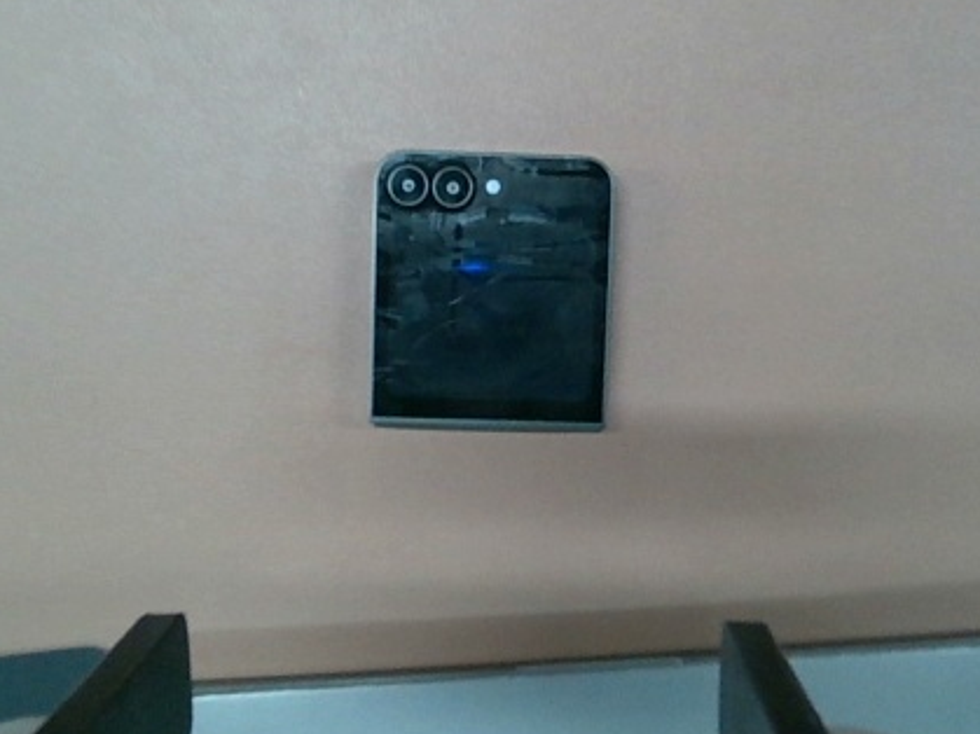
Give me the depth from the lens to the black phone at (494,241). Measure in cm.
Measured from the camera, the black phone at (494,241) is 27.3 centimetres away.
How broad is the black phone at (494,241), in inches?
The breadth of the black phone at (494,241) is about 2.8 inches.
